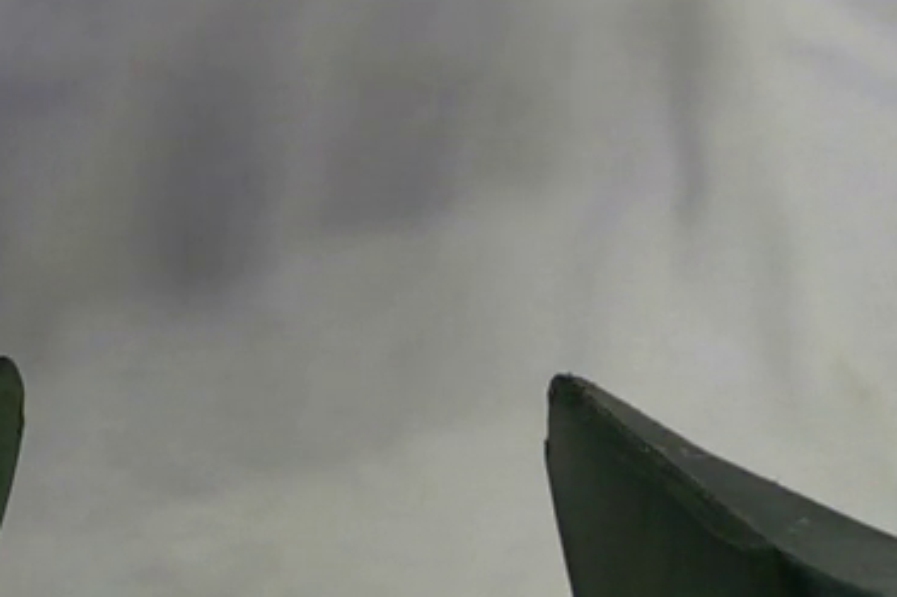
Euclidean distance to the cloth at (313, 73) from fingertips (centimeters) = 5.6
